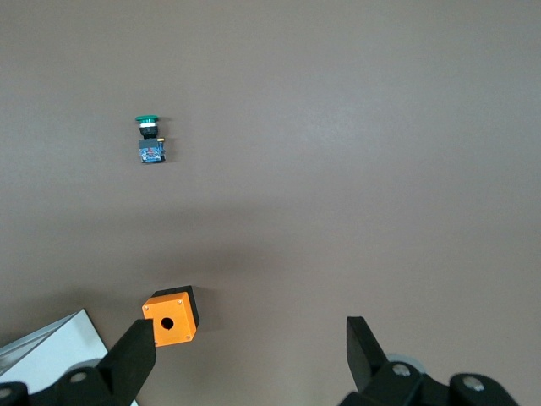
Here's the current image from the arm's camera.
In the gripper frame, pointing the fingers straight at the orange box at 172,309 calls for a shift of 6.2 in left and 6.4 in down.
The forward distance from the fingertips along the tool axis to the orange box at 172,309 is 14.9 in.
